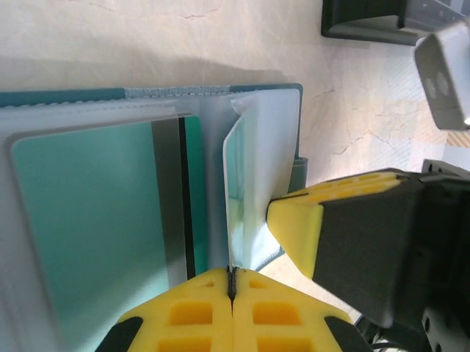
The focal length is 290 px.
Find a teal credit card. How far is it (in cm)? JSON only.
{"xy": [113, 194], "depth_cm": 8.2}
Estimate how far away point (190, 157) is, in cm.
10.0
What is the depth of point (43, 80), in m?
0.077
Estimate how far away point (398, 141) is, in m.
0.319
